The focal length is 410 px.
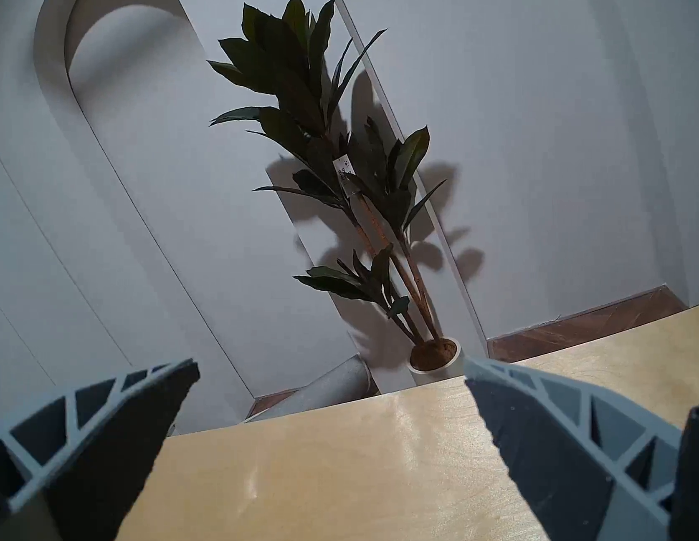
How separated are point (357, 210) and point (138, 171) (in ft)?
3.678

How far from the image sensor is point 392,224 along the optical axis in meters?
1.412

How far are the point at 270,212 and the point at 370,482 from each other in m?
1.418

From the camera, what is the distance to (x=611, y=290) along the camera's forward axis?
1.635 metres

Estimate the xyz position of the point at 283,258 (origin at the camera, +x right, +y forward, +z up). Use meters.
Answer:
(-0.300, 1.847, 0.051)

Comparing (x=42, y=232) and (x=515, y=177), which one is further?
(x=42, y=232)

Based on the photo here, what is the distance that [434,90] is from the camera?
144.7 cm

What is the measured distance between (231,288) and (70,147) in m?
0.963

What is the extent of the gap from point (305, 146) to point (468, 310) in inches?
34.92

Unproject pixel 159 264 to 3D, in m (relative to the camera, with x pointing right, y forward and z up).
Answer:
(-0.928, 1.922, 0.026)

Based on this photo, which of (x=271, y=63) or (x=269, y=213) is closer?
(x=271, y=63)

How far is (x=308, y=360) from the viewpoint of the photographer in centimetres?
208.8

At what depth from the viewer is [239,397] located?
2210 millimetres

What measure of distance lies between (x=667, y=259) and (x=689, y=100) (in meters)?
0.625

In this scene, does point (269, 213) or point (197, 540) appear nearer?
point (197, 540)

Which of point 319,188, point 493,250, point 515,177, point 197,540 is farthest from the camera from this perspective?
point 493,250

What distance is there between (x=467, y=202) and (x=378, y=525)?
4.492 feet

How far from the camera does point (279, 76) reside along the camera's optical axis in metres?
1.040

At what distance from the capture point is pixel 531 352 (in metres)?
1.647

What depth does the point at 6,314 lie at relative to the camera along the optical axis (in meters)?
1.522

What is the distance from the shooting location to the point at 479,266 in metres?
1.711

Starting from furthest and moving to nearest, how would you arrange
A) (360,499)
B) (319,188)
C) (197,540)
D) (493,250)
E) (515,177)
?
1. (493,250)
2. (515,177)
3. (319,188)
4. (197,540)
5. (360,499)

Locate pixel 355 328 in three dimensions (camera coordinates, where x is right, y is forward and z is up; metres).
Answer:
(0.027, 1.735, -0.250)
